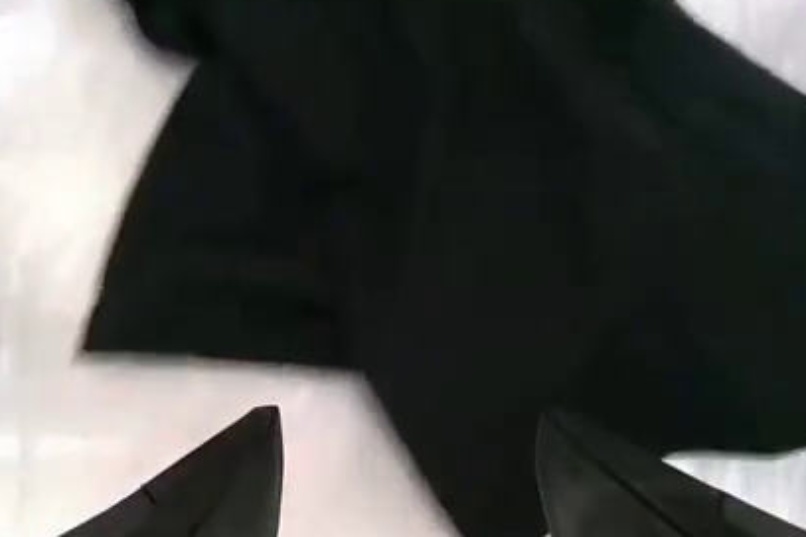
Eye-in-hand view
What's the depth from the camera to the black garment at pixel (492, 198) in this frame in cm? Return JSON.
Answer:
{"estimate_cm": 22.2}
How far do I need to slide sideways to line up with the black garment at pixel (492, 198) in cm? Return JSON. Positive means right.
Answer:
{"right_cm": 3.9}
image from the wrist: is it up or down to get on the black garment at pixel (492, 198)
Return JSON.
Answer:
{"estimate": "up"}
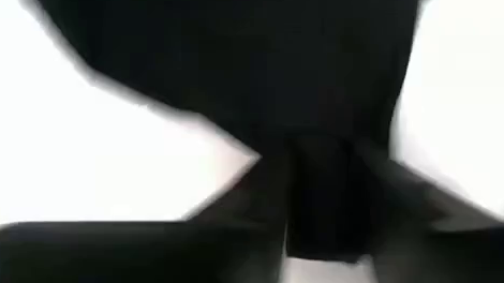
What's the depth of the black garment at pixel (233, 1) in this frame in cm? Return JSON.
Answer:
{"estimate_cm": 13.8}
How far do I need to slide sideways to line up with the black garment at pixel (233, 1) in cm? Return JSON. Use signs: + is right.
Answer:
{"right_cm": -3.2}
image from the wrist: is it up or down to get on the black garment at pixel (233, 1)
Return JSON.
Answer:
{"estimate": "up"}
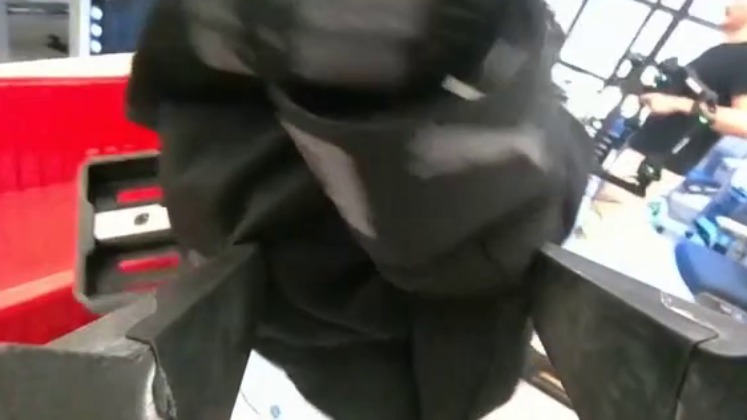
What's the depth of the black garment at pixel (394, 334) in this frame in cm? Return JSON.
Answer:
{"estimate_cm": 10.2}
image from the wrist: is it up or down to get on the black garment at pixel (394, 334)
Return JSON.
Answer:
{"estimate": "down"}
